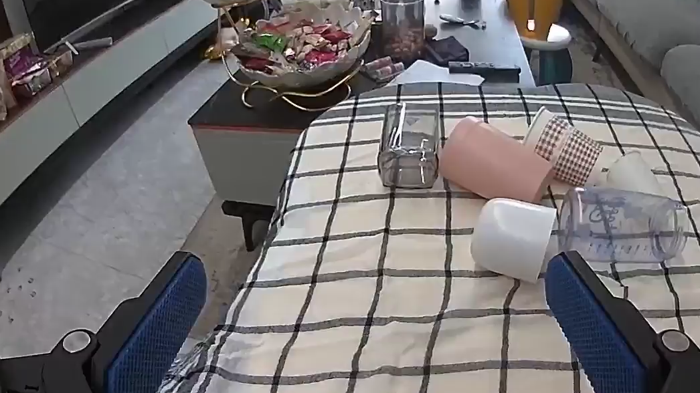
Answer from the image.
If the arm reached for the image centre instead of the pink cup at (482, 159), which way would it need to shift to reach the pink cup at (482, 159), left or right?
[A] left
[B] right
[B] right
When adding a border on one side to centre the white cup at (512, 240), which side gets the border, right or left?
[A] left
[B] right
[B] right
